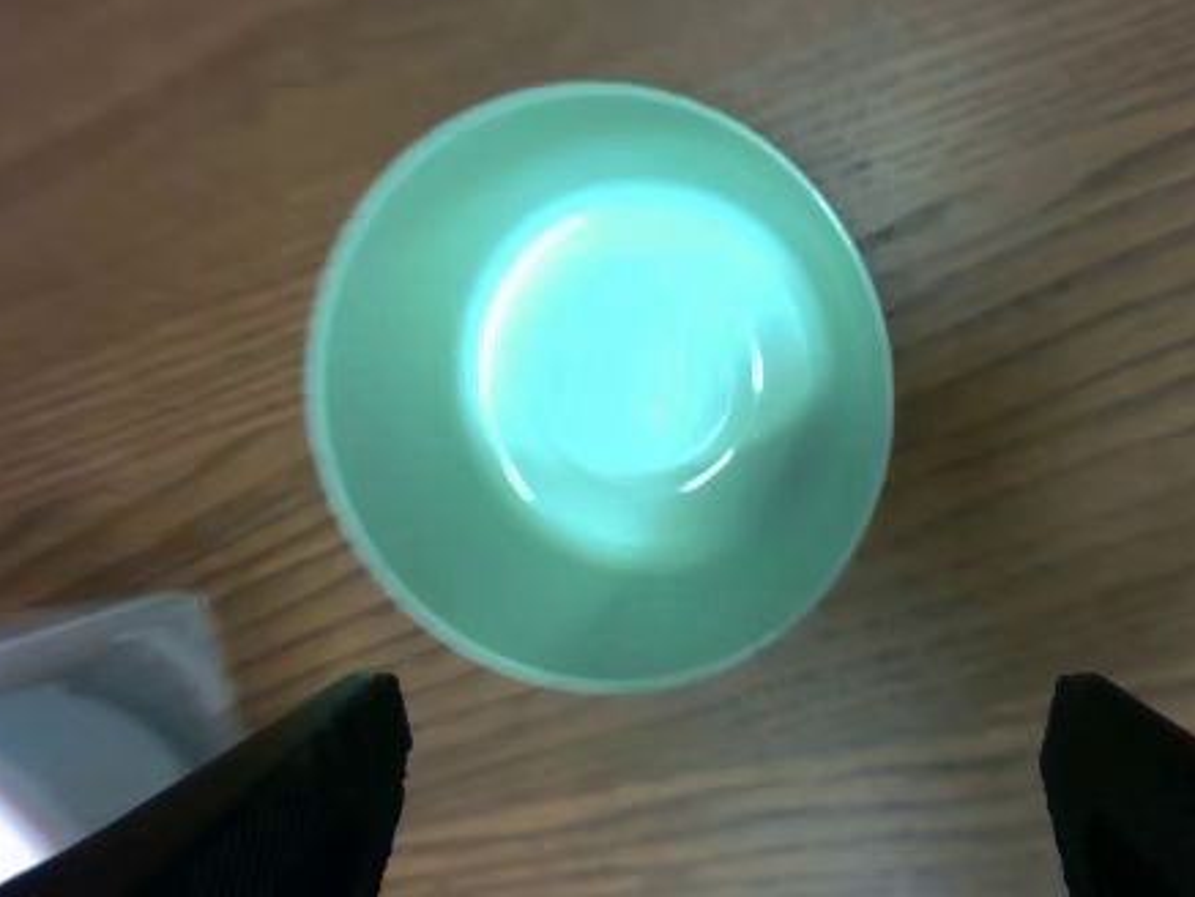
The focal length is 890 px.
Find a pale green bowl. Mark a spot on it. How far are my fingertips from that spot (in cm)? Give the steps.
Where the fingertips would meet: pixel (709, 727), depth ≈ 9.5 cm
Pale green bowl: pixel (600, 389), depth ≈ 22.2 cm
Ahead = object depth - fingertip depth = 22.2 - 9.5 = 12.7 cm
Right of the fingertips ≈ -2.7 cm
Down from the fingertips ≈ -3.8 cm
Total distance = √(ahead² + right² + down²) = √(12.7² + (-2.7)² + (-3.8)²) = 13.5 cm
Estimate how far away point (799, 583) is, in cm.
18.3
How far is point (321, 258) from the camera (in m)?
0.23
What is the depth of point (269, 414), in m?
0.24
